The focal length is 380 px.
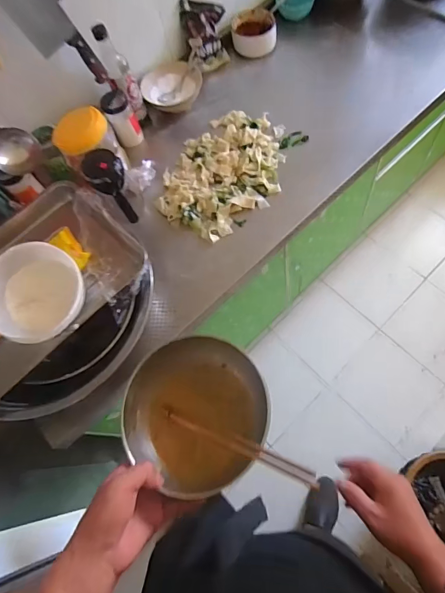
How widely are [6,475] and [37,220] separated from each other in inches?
20.40

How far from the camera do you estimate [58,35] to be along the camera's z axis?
0.714 metres

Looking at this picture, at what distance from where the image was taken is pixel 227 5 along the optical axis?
0.963 m

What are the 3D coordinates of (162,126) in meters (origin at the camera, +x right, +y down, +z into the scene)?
(-0.165, -0.479, 1.055)

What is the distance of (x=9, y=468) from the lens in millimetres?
835

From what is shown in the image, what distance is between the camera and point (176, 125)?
1.019 m

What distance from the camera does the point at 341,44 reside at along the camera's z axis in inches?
42.15

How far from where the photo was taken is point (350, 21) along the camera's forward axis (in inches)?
43.26

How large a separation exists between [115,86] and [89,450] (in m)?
0.844

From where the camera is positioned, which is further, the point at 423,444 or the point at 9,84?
the point at 423,444

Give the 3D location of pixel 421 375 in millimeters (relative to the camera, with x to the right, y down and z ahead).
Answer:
(718, 281, 1323)

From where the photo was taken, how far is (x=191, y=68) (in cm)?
97.5

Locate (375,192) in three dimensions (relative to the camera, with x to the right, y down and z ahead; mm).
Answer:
(531, -364, 1255)

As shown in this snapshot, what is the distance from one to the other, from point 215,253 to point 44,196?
0.368m

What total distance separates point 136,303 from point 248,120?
548mm

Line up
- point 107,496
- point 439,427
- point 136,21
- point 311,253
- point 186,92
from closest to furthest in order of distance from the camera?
point 107,496, point 136,21, point 186,92, point 311,253, point 439,427

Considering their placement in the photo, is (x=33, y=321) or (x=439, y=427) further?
(x=439, y=427)

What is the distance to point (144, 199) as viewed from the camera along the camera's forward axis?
0.923 meters

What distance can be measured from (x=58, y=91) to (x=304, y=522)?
1.348 meters

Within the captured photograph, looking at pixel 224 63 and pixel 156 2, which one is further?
pixel 224 63

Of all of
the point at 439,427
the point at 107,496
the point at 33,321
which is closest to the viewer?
the point at 107,496

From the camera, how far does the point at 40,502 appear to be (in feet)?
2.804

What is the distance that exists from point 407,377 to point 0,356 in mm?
1242
